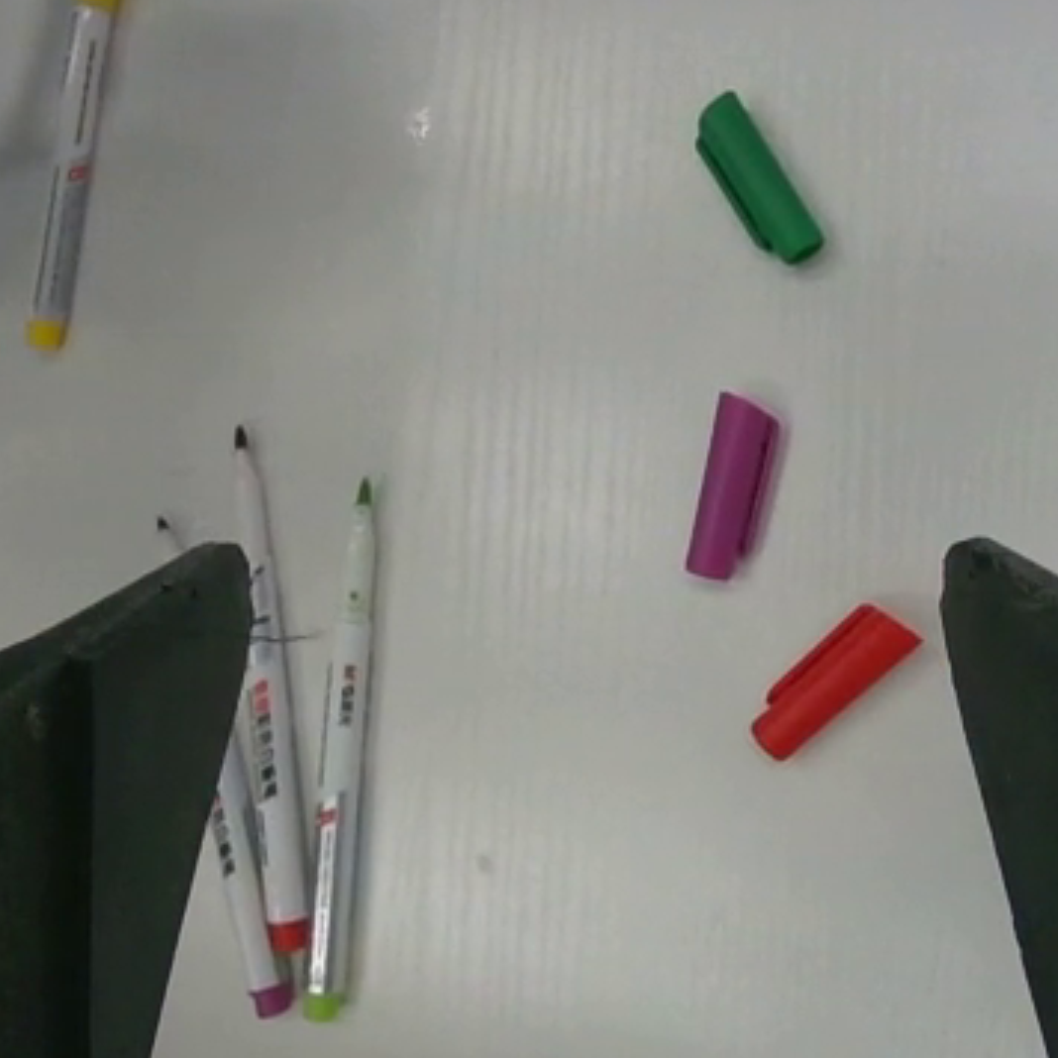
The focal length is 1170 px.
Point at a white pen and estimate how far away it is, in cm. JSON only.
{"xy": [340, 762], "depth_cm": 28.9}
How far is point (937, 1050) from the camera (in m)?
0.25
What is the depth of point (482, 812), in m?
0.28
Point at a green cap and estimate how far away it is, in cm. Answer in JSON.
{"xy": [750, 176], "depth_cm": 26.3}
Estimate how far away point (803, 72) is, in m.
0.27
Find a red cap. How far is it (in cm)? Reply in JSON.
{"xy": [869, 643], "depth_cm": 24.8}
